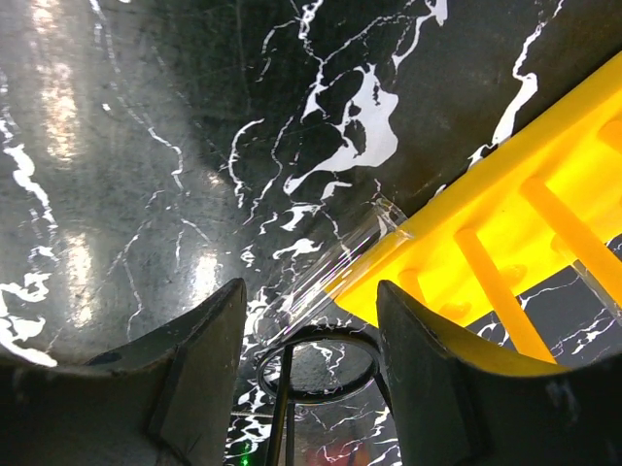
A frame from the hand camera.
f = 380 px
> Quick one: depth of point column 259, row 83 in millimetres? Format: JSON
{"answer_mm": 130}
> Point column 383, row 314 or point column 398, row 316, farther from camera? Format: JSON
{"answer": "point column 383, row 314"}
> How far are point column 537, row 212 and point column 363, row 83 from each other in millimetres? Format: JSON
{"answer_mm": 82}
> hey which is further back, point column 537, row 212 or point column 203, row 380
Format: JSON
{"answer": "point column 537, row 212"}
